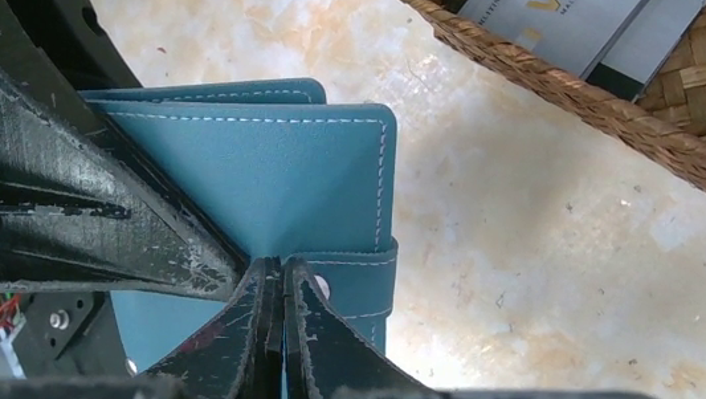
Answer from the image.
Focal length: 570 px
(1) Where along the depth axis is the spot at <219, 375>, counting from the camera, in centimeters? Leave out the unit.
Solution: 7.4
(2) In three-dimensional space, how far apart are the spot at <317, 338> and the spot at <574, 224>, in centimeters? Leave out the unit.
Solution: 18.4
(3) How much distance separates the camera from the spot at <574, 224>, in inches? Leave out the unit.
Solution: 9.8
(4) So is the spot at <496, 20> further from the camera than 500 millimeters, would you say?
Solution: No.
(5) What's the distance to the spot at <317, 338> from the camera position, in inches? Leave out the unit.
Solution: 3.6
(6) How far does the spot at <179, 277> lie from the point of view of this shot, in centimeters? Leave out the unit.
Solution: 15.0
